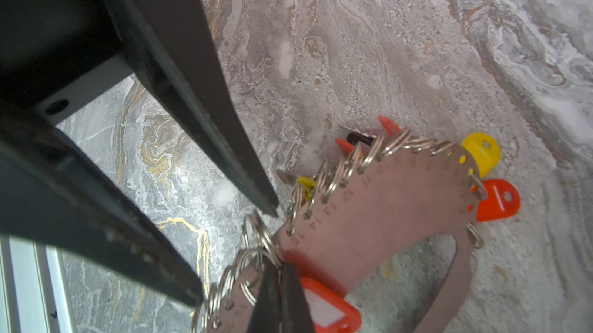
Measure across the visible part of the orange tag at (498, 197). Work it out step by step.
Real size ≈ 2.2 cm
Opposite edges: (498, 179), (498, 218)
Apparent size = 218 - 179 = 39 px
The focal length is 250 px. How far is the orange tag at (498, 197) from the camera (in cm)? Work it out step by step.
Distance from the camera = focal length * real size / apparent size = 250 * 2.2 / 39 = 14.1 cm
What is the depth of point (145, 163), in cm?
20.4
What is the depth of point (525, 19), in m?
0.185
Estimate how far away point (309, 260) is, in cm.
10.7
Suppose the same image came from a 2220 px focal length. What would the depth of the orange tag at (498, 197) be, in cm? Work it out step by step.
Distance from the camera = focal length * real size / apparent size = 2220 * 2.2 / 39 = 125.2 cm
